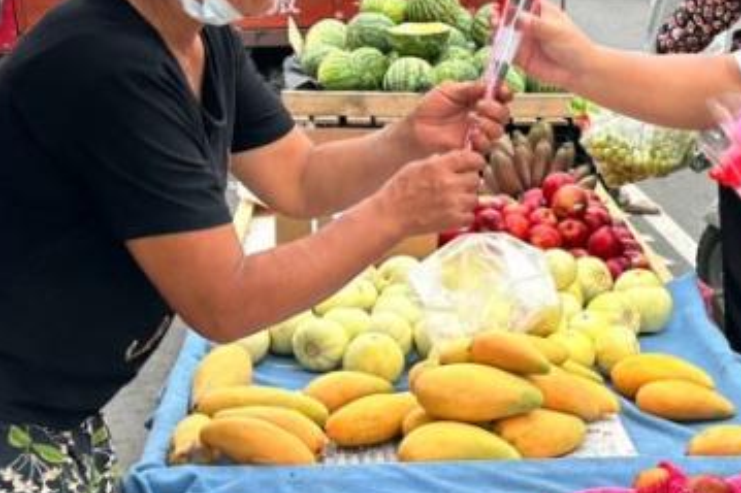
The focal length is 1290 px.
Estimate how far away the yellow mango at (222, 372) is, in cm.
341.7
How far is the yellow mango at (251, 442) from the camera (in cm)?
296.1
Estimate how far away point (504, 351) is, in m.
3.297
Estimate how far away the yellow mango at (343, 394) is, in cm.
341.0
